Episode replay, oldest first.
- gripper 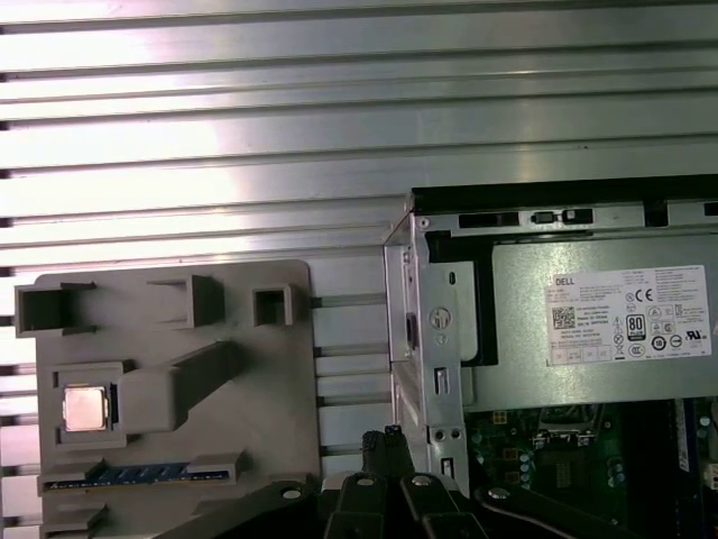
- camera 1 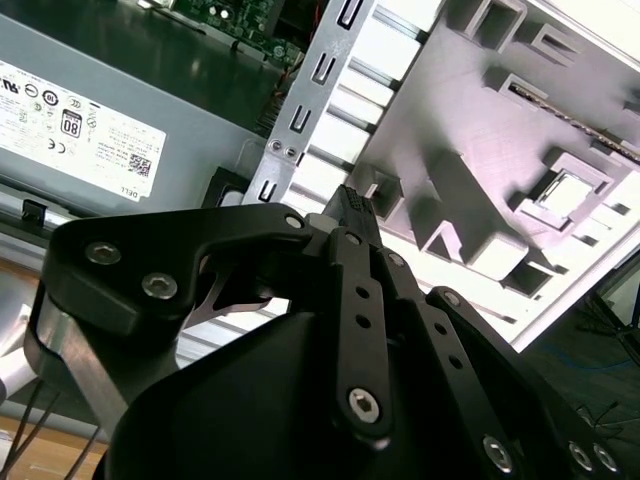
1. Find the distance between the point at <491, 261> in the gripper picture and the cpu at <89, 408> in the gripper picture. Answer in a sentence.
The segment joining the point at <491, 261> in the gripper picture and the cpu at <89, 408> in the gripper picture has a length of 31.8 centimeters.
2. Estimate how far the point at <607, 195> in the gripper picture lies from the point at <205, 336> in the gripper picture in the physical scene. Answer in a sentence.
The estimated distance from the point at <607, 195> in the gripper picture to the point at <205, 336> in the gripper picture is 29.2 centimeters.
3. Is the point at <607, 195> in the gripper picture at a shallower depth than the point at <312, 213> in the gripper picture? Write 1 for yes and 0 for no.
1
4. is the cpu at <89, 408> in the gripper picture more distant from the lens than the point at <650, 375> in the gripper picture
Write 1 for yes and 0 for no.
1
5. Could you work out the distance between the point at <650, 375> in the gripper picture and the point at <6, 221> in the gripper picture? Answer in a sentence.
The actual distance between the point at <650, 375> in the gripper picture and the point at <6, 221> in the gripper picture is close to 46.2 centimeters.
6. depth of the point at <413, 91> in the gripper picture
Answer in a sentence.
The depth at the point at <413, 91> in the gripper picture is 36.8 centimeters.
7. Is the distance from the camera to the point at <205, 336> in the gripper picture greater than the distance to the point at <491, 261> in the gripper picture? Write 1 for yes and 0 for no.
1
